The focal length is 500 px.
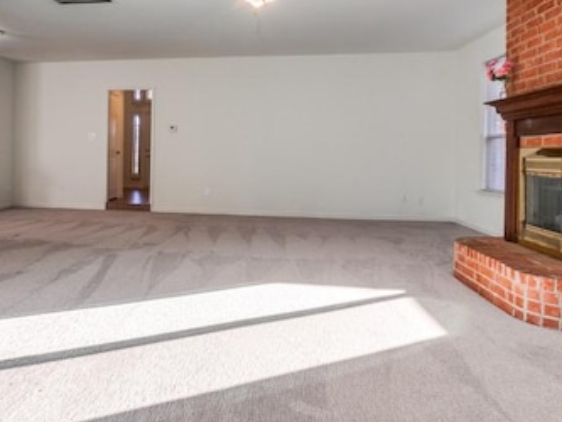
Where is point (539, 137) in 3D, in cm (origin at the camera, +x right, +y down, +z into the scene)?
(183, -56, 407)

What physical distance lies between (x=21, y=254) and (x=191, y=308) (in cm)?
225

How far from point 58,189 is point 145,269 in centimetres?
487

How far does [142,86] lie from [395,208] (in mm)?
4458

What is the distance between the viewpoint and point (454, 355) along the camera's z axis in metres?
2.77

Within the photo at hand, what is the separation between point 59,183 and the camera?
8112mm

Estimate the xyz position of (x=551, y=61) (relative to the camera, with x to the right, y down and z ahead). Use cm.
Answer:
(188, -109, 393)

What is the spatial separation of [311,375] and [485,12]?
494cm

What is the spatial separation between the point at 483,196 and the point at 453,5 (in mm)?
2636

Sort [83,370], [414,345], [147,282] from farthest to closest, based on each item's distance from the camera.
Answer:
1. [147,282]
2. [414,345]
3. [83,370]

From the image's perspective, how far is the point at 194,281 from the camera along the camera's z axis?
389cm

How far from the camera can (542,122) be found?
3.96m

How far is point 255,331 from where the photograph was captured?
288cm

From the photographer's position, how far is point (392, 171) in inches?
321

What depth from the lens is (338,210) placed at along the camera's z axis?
322 inches

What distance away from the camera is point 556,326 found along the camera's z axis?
3.29 m

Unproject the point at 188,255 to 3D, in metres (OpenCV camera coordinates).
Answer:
(-0.91, 0.42, 4.79)

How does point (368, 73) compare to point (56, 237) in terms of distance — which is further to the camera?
point (368, 73)

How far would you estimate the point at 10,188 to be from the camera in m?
7.99

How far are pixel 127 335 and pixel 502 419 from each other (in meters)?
1.70

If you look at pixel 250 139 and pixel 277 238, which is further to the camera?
pixel 250 139

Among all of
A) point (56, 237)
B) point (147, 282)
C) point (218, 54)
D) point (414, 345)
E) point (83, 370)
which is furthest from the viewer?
point (218, 54)

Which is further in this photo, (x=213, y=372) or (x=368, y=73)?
(x=368, y=73)
